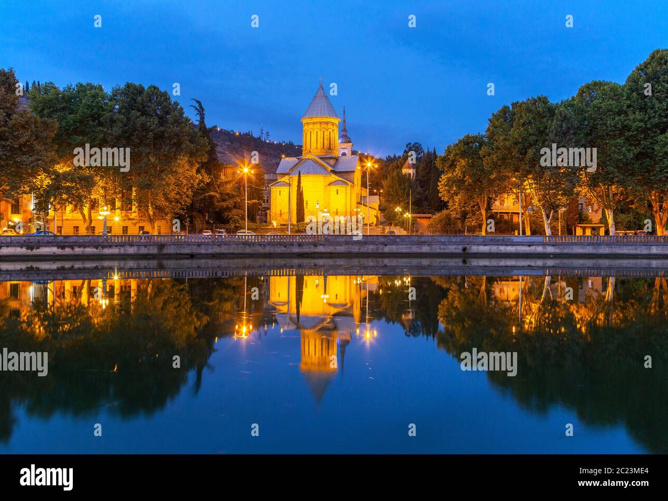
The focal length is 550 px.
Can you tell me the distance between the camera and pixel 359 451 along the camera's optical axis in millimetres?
7093

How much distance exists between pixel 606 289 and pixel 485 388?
1710 centimetres

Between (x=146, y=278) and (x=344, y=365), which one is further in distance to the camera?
(x=146, y=278)

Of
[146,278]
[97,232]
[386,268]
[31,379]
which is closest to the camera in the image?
[31,379]

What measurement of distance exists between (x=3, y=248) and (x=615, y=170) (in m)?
43.8

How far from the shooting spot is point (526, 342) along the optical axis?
1306 centimetres

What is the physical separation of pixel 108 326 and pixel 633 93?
1627 inches

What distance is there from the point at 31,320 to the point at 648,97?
42.2 m

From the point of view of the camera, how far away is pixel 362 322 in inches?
631

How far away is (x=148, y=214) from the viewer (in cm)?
4957

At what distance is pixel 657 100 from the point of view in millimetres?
39769

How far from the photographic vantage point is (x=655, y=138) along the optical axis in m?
40.0

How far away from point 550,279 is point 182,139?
3294cm

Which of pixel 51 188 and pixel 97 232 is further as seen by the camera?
pixel 97 232

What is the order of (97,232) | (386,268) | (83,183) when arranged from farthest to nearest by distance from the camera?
(97,232) → (83,183) → (386,268)

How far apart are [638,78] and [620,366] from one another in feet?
124

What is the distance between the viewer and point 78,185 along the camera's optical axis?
1640 inches

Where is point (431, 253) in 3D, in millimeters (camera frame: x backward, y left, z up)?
(-43308, -7697, -229)

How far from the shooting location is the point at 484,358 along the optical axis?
11.7 meters

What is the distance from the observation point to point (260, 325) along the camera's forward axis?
15540mm

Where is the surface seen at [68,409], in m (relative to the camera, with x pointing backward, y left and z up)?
(-8.58, 4.15, -2.48)

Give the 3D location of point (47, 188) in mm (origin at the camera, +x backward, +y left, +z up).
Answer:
(-40042, 20876, 4492)
